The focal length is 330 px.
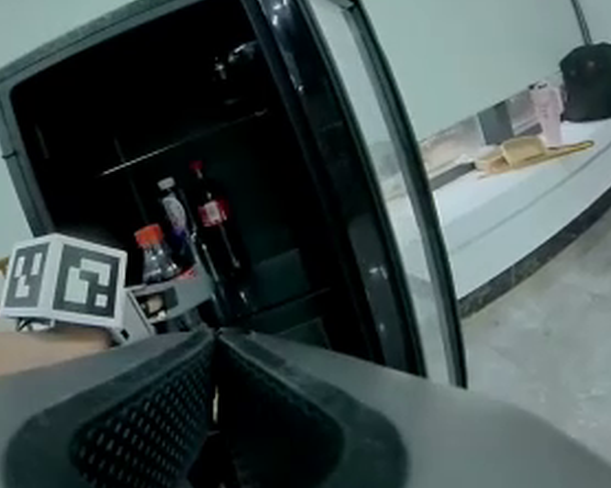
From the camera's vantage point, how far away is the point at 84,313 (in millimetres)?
215

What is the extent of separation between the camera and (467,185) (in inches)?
50.52

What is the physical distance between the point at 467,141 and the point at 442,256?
897mm

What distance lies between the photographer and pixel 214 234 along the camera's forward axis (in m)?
0.635

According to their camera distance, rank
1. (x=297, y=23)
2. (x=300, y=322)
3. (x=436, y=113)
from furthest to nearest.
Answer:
1. (x=436, y=113)
2. (x=300, y=322)
3. (x=297, y=23)

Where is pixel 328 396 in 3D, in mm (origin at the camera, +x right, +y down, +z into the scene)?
(6, 35, 78)

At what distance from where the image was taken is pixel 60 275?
0.203 m

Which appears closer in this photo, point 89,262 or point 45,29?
point 89,262

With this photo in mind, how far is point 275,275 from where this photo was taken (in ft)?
2.353

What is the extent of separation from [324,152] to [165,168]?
1.397ft

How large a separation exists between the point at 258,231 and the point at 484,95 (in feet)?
3.842

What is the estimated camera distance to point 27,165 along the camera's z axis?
11.87 inches

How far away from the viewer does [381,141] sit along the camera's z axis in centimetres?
58.2

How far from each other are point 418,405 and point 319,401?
2.3 cm

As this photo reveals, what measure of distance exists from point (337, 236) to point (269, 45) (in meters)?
0.231

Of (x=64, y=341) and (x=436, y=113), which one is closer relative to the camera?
(x=64, y=341)

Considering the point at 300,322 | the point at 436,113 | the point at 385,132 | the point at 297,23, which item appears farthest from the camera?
the point at 436,113

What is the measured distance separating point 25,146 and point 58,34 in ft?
2.879

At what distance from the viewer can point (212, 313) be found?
69.3cm

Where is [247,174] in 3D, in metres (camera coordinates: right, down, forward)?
(-0.116, -0.139, 0.662)

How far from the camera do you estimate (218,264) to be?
0.664 metres

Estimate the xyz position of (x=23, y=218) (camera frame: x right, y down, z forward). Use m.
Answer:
(-0.969, -0.041, 0.898)

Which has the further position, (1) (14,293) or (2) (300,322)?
(2) (300,322)
